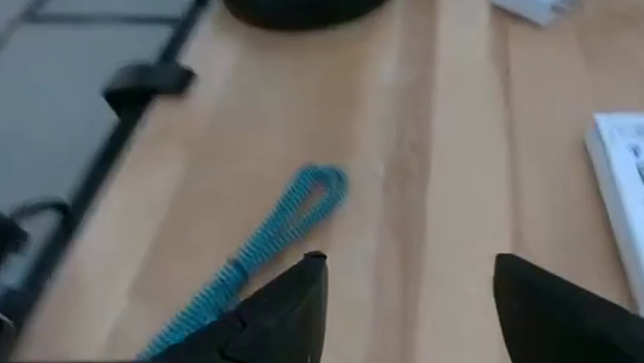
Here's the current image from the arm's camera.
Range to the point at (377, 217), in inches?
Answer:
9.2 in.
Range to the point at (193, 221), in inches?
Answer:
10.0 in.
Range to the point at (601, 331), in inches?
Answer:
2.5 in.
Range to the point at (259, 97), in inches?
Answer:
12.1 in.
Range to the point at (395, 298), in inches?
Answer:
8.1 in.
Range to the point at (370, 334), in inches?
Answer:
7.8 in.
